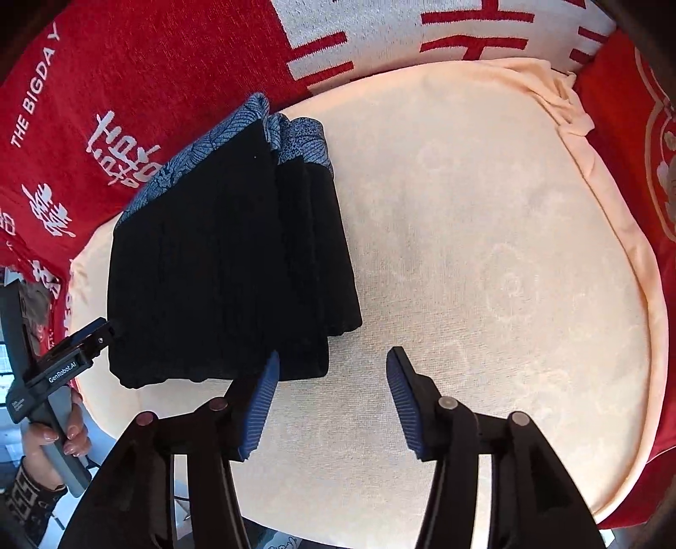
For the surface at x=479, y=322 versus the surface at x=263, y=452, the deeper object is the surface at x=263, y=452.
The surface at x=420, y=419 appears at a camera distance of 7.1 centimeters.
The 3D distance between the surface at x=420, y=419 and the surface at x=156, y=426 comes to 8.5 centimeters.
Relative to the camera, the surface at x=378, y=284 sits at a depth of 17.0 centimeters.
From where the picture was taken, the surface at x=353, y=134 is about 18.3 centimeters away.
